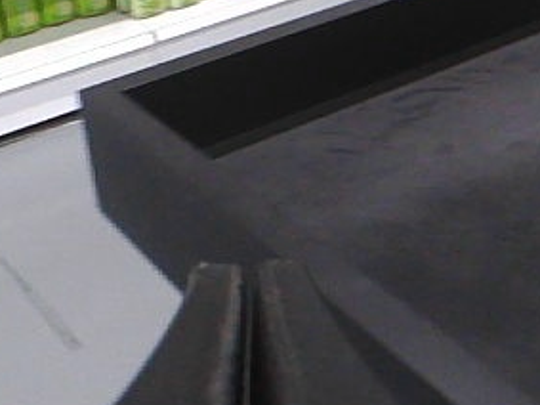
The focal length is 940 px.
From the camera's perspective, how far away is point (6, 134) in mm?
2417

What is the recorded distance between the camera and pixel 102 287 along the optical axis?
180.8 centimetres

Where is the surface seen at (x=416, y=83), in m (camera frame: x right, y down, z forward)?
(0.123, -0.100, 0.792)

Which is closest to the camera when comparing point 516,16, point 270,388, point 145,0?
point 270,388

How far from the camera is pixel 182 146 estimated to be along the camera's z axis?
595 mm

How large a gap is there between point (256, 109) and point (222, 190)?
20.6 centimetres

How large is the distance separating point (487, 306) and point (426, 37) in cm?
33.3

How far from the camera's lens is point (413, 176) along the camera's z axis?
662 millimetres

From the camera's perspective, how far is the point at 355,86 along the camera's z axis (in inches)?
30.78

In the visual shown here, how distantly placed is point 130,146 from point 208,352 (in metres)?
0.53

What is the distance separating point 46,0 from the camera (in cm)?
251.8

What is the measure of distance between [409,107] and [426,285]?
23.1 cm

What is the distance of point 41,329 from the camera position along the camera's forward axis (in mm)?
1721

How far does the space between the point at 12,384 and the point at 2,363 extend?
0.06 metres

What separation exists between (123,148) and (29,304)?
1.24 metres

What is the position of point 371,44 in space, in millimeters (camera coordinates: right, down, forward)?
(84, -130, 778)

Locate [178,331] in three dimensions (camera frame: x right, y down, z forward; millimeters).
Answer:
(-10, 13, 100)

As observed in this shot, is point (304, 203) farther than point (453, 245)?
Yes

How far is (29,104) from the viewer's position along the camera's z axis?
2.37m

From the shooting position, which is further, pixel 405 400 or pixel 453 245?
pixel 453 245

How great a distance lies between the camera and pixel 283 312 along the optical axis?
104 mm

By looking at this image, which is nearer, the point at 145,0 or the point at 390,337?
the point at 390,337

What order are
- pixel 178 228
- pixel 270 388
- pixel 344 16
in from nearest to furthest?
pixel 270 388 → pixel 178 228 → pixel 344 16
